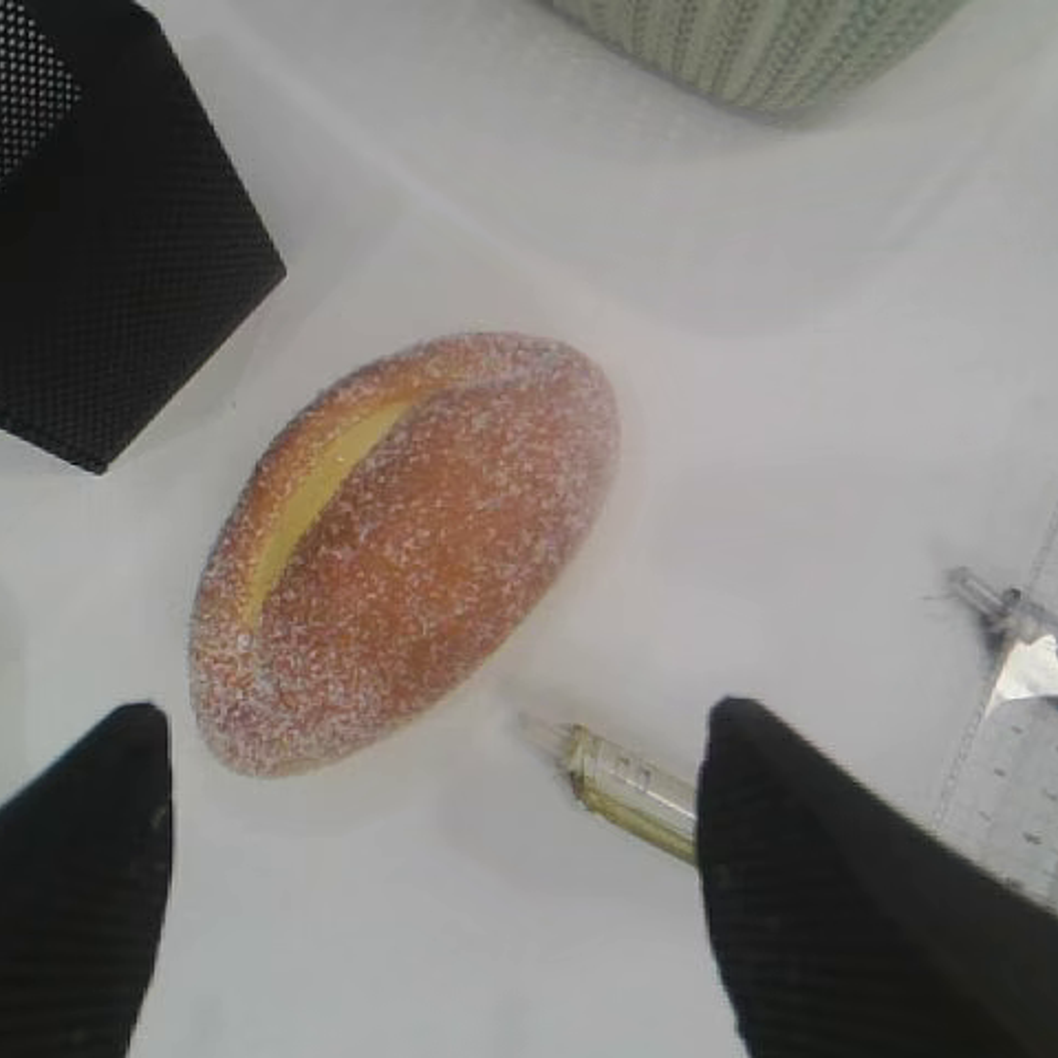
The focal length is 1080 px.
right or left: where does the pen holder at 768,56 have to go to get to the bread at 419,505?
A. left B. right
A.

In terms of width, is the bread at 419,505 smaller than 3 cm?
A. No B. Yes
A.

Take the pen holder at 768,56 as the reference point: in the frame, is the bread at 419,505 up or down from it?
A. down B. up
A.

